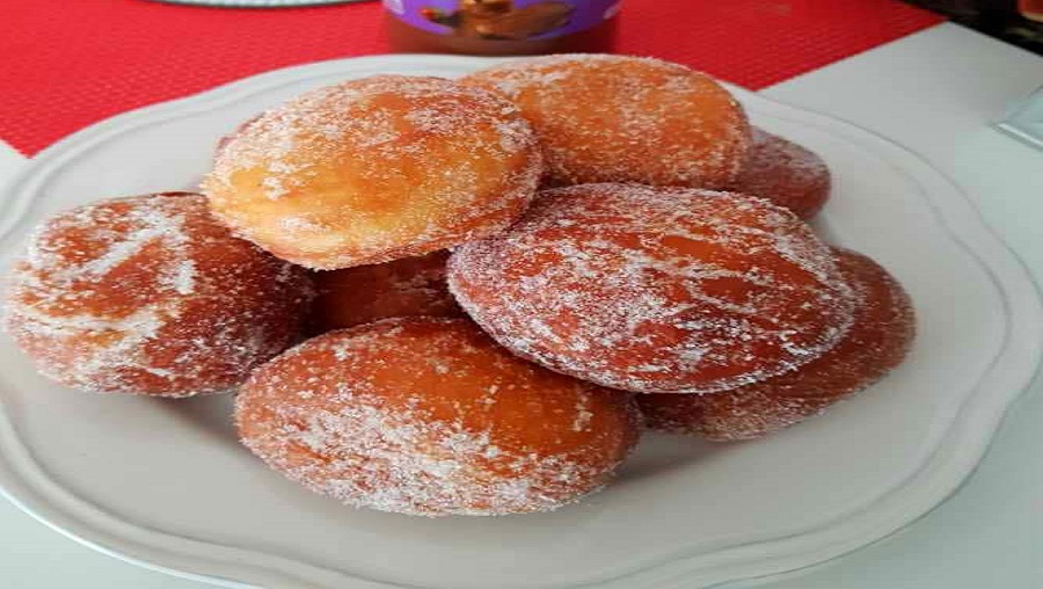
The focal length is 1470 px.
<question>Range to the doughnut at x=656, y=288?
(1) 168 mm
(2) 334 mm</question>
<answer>2</answer>
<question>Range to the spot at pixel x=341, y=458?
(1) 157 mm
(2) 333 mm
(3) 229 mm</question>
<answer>2</answer>
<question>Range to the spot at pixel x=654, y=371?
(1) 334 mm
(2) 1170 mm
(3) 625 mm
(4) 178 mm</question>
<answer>1</answer>
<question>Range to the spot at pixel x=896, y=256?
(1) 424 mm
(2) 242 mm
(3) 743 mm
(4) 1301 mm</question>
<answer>1</answer>
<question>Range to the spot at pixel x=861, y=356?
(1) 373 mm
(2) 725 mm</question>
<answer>1</answer>
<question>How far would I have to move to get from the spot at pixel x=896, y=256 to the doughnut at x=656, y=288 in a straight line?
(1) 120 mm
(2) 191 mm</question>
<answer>1</answer>
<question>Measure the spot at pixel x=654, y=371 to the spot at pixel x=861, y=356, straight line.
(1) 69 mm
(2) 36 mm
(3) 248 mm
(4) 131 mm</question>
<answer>1</answer>
